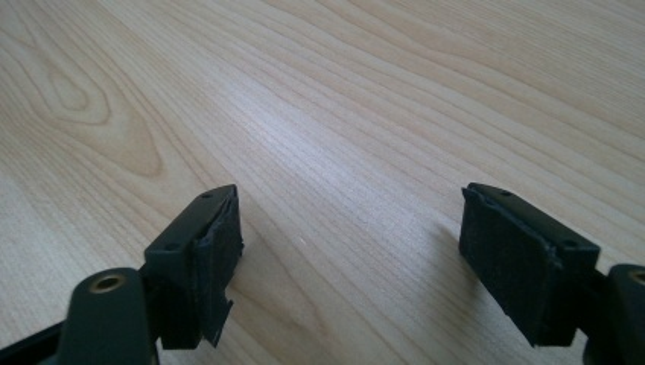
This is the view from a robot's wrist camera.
- Estimate, in the real 3D scene, the distance from point 429,262 to point 495,122. (Unit: inches) Leave out the unit.
= 2.6
- Estimate, in the real 3D scene, the distance from point 228,193 to point 583,29. (Unit: inches) Leave out the unit.
= 7.3
- Estimate, in the real 3D scene, the distance from point 35,221 to point 469,29. (Unit: inches) Leave out the unit.
= 7.7
- How far into the scene is point 495,122, counting from the camera, in inches? Leave out the unit.
= 5.2
- camera to point 583,29 distance pls
(Unit: inches) Leave out the unit.
= 6.3
- which is deeper point 469,29 or point 429,262
= point 469,29
- Say whether point 35,221 is located less than 8.6 inches from the camera that shot this. Reply YES or NO.
= YES.
- From where this photo was taken, how far away is point 384,225, in inches? Leave out the unit.
= 4.4
